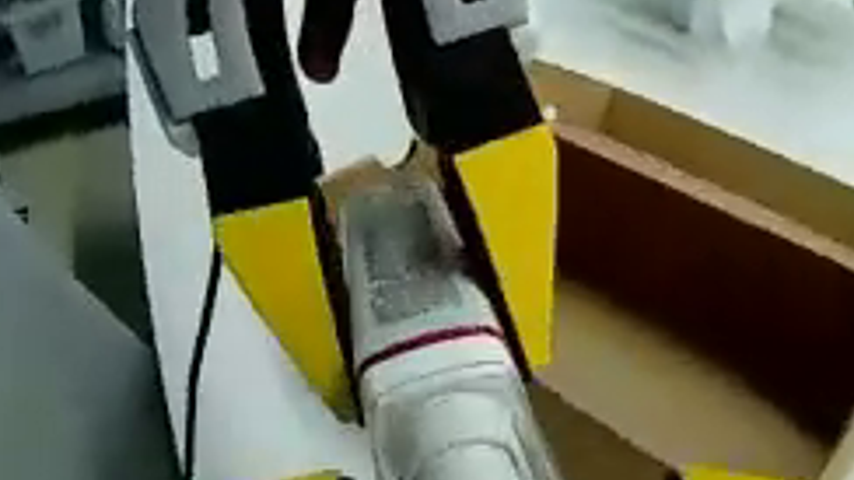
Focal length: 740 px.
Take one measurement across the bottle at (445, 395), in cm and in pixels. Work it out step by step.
Real size ≈ 2.6 cm
Endpoints: (367, 427), (517, 367)
Size in the image = √((517 - 367)² + (427 - 367)²) = 162 px
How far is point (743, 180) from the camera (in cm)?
52.9
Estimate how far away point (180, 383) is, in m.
0.376
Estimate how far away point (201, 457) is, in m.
0.334
